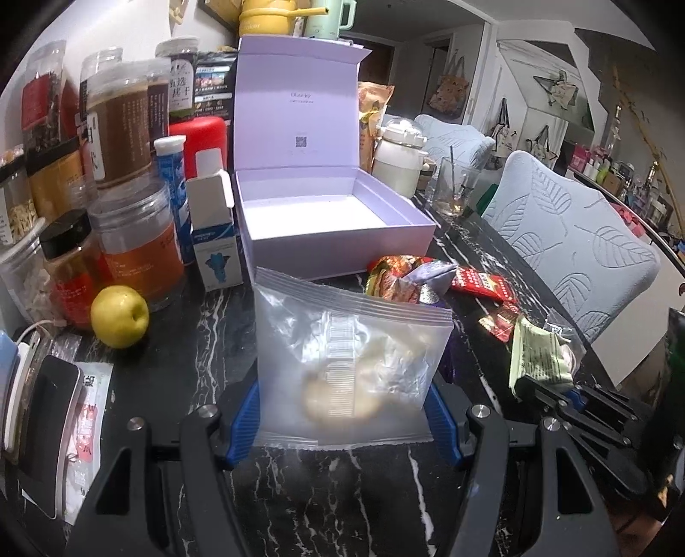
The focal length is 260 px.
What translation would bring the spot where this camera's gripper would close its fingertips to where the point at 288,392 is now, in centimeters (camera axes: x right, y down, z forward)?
(-1.9, 0.2, -4.2)

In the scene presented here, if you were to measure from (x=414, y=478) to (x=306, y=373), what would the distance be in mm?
130

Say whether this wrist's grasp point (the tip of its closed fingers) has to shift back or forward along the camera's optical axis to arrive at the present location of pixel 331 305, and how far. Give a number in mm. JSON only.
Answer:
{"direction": "back", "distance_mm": 31}

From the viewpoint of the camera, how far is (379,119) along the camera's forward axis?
1.372 feet

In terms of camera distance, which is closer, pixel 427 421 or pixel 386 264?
pixel 427 421

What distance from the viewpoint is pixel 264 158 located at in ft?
1.230

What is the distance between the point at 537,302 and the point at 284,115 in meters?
0.503

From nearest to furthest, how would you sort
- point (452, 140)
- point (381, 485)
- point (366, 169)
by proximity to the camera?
point (381, 485)
point (366, 169)
point (452, 140)

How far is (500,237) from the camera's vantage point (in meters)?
0.479

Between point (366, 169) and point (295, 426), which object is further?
point (366, 169)

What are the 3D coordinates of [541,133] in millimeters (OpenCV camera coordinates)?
(1912, -1483, 1612)

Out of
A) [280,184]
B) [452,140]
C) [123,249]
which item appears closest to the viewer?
[123,249]

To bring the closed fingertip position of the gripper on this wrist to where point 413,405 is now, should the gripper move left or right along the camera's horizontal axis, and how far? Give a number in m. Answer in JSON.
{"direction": "right", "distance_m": 0.028}

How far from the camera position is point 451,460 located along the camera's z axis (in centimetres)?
6.2

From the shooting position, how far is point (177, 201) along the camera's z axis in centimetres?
21.7

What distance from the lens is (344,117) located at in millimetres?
401

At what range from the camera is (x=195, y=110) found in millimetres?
283

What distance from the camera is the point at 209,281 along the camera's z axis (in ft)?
0.785

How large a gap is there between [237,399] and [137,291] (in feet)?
0.580

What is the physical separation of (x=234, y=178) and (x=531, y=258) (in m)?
0.589

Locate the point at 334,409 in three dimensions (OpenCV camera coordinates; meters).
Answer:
(-0.002, 0.044, 0.089)

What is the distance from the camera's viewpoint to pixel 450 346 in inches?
9.44

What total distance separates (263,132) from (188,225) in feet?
0.723

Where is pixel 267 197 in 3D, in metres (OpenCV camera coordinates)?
(-0.124, -0.156, 0.413)

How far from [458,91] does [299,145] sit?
7.141ft

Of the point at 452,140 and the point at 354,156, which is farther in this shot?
the point at 452,140

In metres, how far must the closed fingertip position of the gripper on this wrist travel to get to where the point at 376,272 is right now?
0.132
